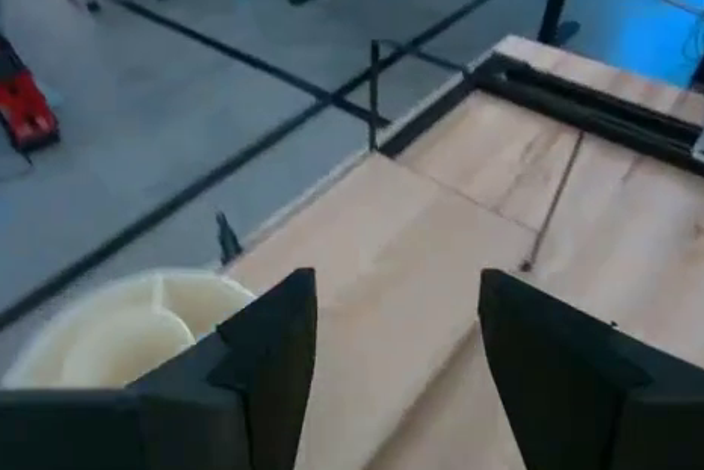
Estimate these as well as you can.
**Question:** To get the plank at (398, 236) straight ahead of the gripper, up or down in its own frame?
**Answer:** down

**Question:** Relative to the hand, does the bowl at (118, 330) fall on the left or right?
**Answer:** left

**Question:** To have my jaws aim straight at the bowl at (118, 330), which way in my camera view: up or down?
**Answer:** down

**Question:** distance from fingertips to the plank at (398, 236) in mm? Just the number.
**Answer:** 394

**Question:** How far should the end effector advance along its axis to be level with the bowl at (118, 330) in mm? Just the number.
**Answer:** 166

